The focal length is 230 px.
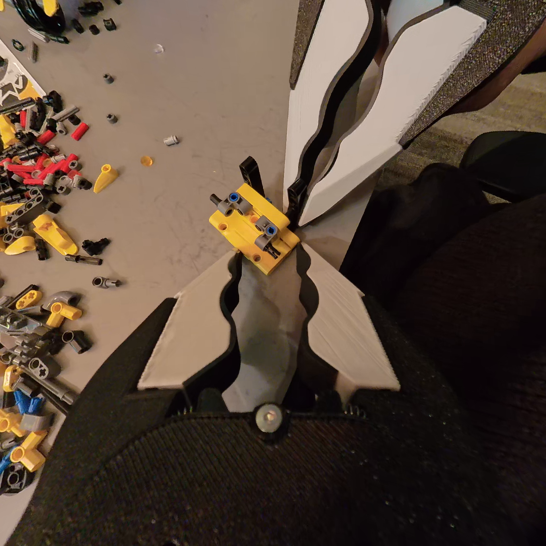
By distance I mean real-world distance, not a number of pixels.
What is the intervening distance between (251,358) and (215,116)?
0.616 ft

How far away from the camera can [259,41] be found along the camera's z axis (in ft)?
0.659

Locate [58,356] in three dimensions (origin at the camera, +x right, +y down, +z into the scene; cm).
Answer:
(-13.8, 5.4, 14.8)

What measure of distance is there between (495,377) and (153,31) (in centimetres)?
36.5

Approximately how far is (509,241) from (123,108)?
30.6cm

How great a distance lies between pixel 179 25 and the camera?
213 mm

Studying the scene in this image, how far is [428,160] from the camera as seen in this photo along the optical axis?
0.979m

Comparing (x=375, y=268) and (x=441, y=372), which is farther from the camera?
(x=375, y=268)

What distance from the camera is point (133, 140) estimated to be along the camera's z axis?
7.31 inches

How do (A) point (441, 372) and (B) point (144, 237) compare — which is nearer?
(A) point (441, 372)

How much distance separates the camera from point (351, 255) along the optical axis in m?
0.167

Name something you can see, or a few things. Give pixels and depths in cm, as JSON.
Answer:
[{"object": "small yellow brick assembly", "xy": [251, 227], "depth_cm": 14.7}, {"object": "grey table", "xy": [192, 88], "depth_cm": 19.4}]

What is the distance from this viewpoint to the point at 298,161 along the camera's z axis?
0.126m

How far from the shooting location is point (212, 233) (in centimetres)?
16.1

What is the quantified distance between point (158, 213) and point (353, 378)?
16.5 centimetres

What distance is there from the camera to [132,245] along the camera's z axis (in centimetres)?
16.3

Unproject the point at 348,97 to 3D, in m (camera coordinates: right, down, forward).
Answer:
(0.045, -0.104, 0.137)

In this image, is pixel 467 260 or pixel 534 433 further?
pixel 467 260
